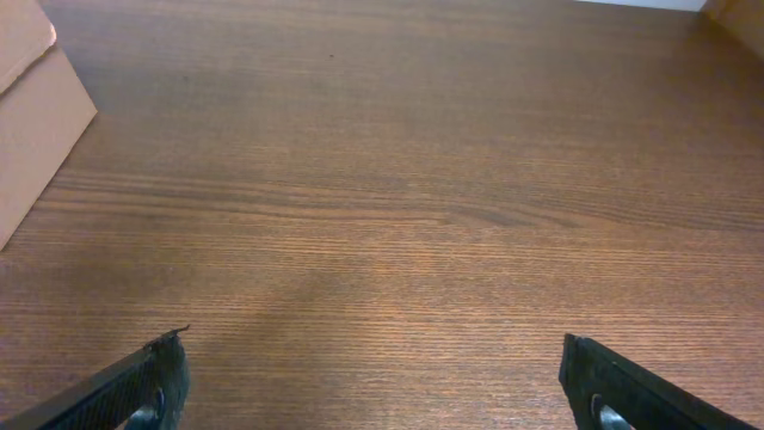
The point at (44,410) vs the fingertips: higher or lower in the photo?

Lower.

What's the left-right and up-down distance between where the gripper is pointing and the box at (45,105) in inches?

Left by 8.6 in and up by 1.2 in.

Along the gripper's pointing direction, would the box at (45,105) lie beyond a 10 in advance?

No.

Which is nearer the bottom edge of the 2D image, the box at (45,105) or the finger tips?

The finger tips.

